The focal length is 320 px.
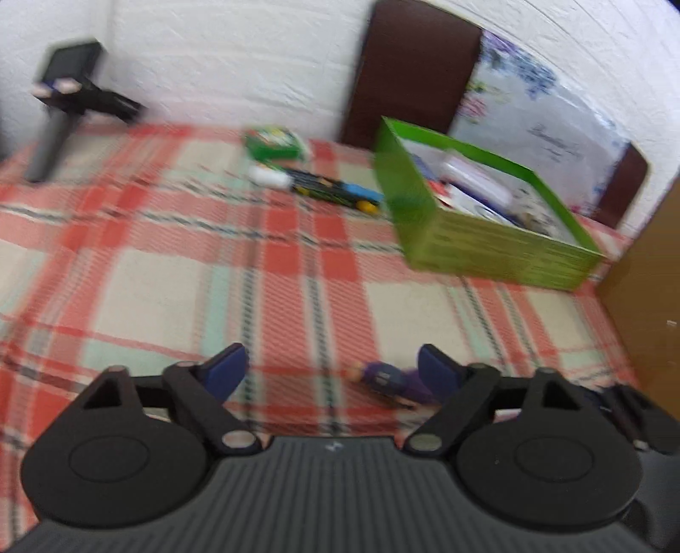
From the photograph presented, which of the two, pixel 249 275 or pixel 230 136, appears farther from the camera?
pixel 230 136

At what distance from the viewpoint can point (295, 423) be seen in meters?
0.17

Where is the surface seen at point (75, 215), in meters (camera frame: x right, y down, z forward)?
(-0.234, -0.052, 0.215)

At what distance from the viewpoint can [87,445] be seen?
0.04 meters

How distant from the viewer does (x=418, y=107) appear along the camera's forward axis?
0.41 meters

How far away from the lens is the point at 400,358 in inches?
8.33

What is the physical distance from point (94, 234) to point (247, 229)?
13.5 centimetres

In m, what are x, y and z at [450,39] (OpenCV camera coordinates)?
(0.166, -0.326, 0.330)

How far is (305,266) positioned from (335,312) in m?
0.04

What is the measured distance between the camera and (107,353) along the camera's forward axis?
0.503 ft

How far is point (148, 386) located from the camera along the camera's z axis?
0.08 m

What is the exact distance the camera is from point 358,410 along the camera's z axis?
17.9 centimetres

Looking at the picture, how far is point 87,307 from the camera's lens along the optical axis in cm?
16.7

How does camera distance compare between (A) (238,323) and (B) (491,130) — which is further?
(B) (491,130)

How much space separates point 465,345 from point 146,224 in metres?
0.28

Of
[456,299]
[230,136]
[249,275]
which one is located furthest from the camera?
[230,136]

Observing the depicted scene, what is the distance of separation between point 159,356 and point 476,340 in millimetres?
234

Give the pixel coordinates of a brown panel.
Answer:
[650, 277]
